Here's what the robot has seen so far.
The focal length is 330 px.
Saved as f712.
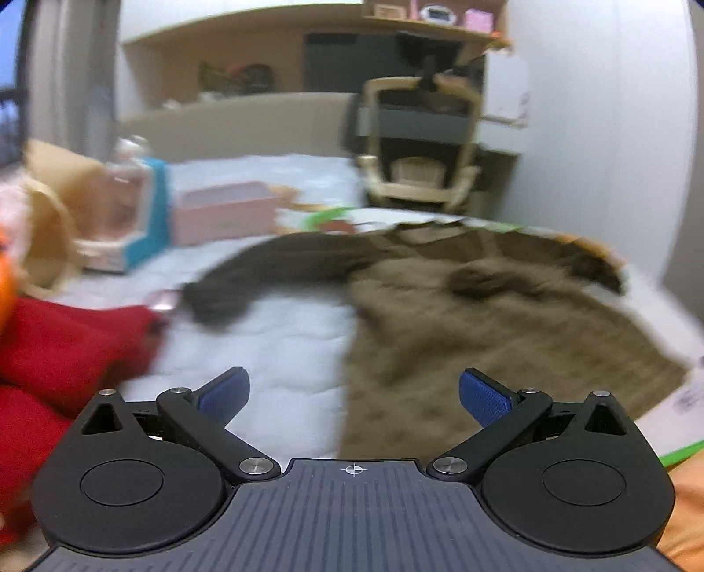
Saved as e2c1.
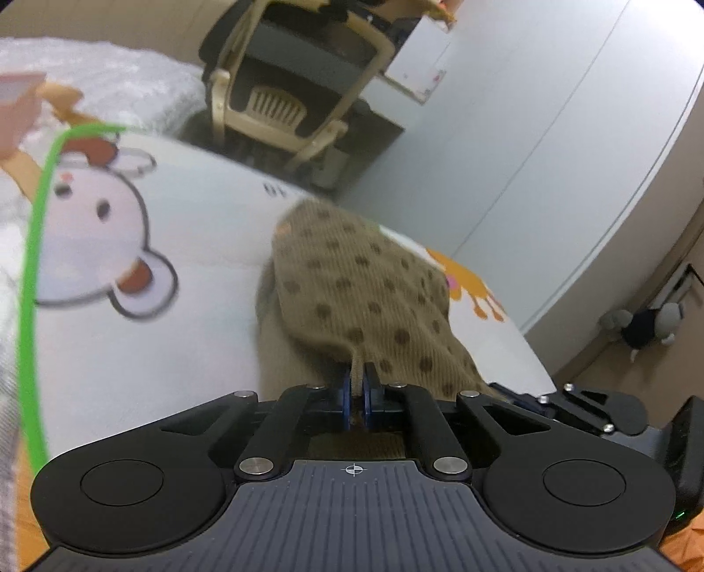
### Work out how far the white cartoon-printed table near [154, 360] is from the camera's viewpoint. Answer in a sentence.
In this image, the depth of the white cartoon-printed table near [154, 360] is roughly 16.0 cm.

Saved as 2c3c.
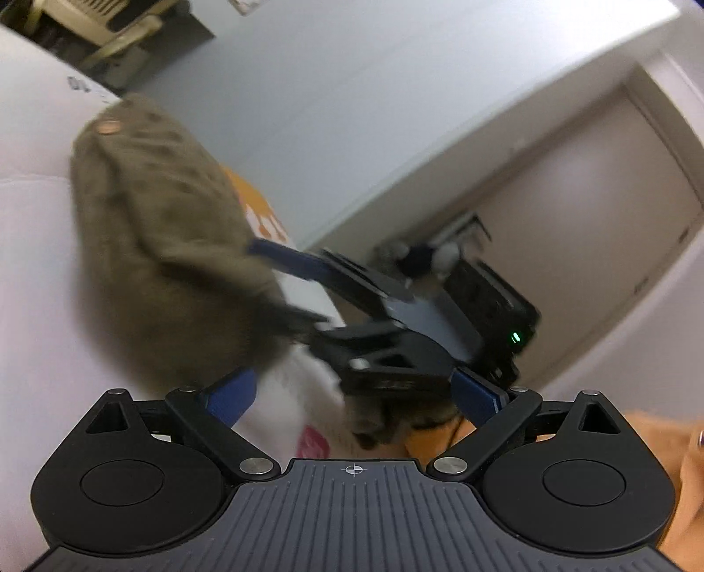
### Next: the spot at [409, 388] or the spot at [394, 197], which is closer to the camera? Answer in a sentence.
Of the two, the spot at [409, 388] and the spot at [394, 197], the one nearest the camera is the spot at [409, 388].

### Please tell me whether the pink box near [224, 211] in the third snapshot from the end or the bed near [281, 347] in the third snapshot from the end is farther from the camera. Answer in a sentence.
When the pink box near [224, 211] in the third snapshot from the end and the bed near [281, 347] in the third snapshot from the end are compared by camera distance, the farther is the pink box.

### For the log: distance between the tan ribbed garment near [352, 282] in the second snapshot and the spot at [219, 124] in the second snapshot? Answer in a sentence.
The distance separating the tan ribbed garment near [352, 282] in the second snapshot and the spot at [219, 124] in the second snapshot is roughly 92.7 cm.

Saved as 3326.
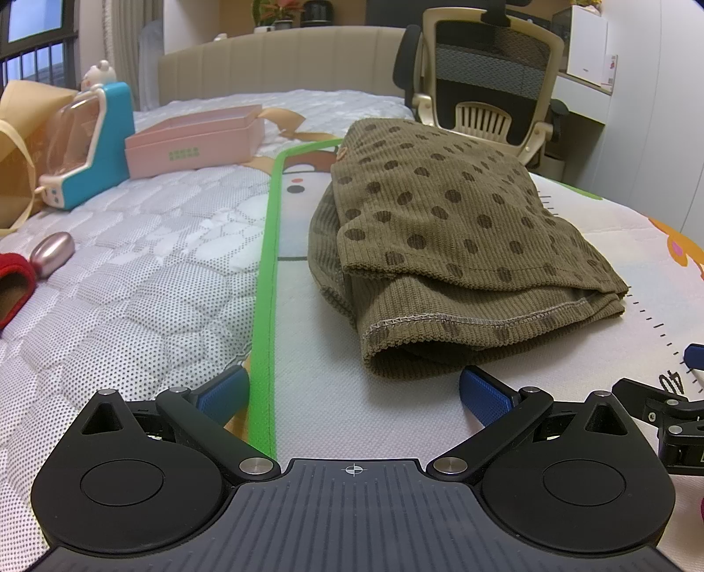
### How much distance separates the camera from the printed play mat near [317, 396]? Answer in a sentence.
Along the camera's viewing axis, the printed play mat near [317, 396] is 14.4 cm out.

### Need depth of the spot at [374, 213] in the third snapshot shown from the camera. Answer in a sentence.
Looking through the camera, the spot at [374, 213] in the third snapshot shown is about 93.2 cm away.

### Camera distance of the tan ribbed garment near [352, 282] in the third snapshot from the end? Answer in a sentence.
Judging by eye, the tan ribbed garment near [352, 282] in the third snapshot from the end is 18.1 cm from the camera.

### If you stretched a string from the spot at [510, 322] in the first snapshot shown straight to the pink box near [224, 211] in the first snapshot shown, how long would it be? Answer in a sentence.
The distance separating the spot at [510, 322] in the first snapshot shown and the pink box near [224, 211] in the first snapshot shown is roughly 46.6 cm.

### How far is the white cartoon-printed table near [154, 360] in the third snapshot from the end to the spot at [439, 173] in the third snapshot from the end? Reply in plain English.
Straight-line distance, the white cartoon-printed table near [154, 360] in the third snapshot from the end to the spot at [439, 173] in the third snapshot from the end: 123.6 cm.

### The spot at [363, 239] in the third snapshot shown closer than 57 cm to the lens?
no

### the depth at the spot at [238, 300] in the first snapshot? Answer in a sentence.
The distance from the camera to the spot at [238, 300] in the first snapshot comes out to 34.5 cm.

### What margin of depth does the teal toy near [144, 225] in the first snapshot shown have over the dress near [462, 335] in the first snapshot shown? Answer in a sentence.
The distance from the camera to the teal toy near [144, 225] in the first snapshot shown exceeds that to the dress near [462, 335] in the first snapshot shown by 14.0 cm.

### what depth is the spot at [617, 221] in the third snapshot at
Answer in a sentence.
The distance between the lens and the spot at [617, 221] in the third snapshot is 108.5 cm.

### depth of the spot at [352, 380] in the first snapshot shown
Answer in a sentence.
The z-distance from the camera to the spot at [352, 380] in the first snapshot shown is 26.9 cm.

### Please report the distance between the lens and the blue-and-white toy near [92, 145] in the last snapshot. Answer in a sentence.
Along the camera's viewing axis, the blue-and-white toy near [92, 145] in the last snapshot is 32.0 cm out.

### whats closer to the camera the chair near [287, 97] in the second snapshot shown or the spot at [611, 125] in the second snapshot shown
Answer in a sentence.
Of the chair near [287, 97] in the second snapshot shown and the spot at [611, 125] in the second snapshot shown, the shallower in depth is the spot at [611, 125] in the second snapshot shown.

